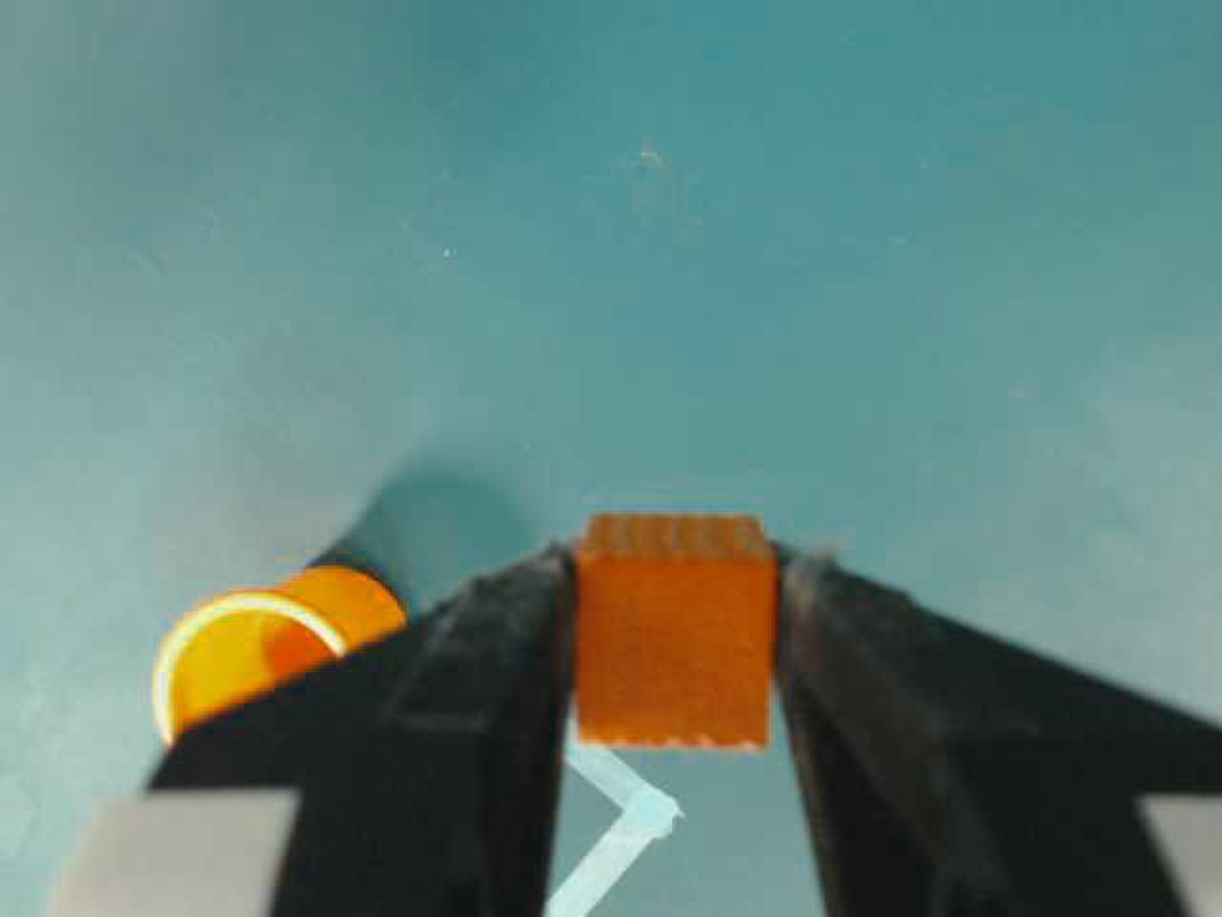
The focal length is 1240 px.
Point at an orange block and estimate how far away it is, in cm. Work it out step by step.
Location: (678, 652)
Opposite edges: (675, 514), (675, 747)
Size in the image = 747 - 514 = 233 px
True size ~ 2.7 cm
Depth = focal length * true size / size in the image = 1240 * 2.7 / 233 = 14.4 cm
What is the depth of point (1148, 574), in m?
0.298
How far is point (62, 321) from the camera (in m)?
0.324
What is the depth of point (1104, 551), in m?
0.298
